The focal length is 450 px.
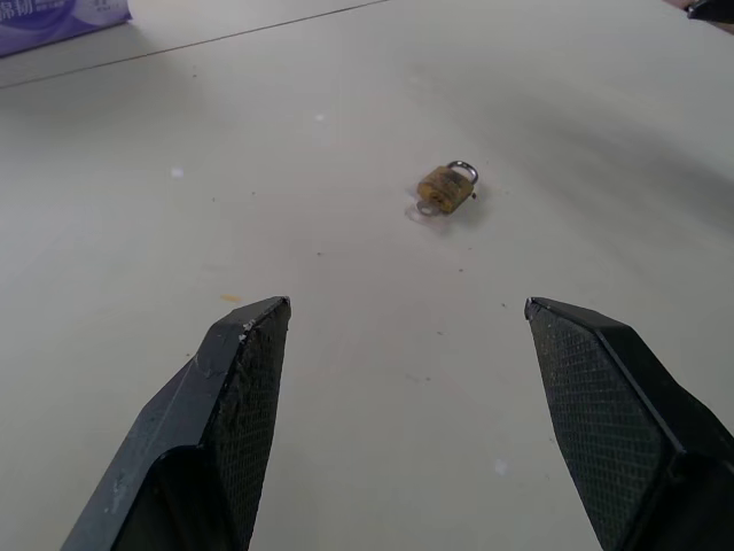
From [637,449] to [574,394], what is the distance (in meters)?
0.018

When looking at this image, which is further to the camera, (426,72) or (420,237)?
(426,72)

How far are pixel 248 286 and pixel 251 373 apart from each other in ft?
0.365

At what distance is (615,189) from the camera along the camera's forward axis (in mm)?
284

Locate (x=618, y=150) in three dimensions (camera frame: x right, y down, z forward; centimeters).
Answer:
(17.6, -8.8, 31.3)

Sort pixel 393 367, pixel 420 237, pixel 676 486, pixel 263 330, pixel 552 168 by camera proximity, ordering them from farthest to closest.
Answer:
1. pixel 552 168
2. pixel 420 237
3. pixel 393 367
4. pixel 263 330
5. pixel 676 486

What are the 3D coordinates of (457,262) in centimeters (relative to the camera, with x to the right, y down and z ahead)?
(4.3, -0.7, 21.7)

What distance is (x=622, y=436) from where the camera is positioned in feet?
0.218

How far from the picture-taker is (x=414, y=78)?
1.022 ft

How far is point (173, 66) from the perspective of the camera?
0.269 m

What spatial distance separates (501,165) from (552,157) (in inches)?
1.73

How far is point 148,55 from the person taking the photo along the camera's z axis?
0.889ft

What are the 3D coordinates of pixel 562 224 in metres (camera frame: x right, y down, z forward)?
(0.109, -0.029, 0.250)

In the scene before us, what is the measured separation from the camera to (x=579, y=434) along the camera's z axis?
0.257ft

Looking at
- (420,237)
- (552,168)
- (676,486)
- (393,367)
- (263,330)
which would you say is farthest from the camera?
(552,168)

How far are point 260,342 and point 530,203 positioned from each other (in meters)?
0.214

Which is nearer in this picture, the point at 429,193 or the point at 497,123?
the point at 429,193

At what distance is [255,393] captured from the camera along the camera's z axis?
76 mm

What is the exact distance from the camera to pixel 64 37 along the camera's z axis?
0.259 m

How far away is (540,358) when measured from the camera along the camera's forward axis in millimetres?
98

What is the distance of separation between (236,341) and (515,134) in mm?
273

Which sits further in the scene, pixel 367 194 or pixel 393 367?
pixel 367 194

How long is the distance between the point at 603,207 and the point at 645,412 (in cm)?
23.9
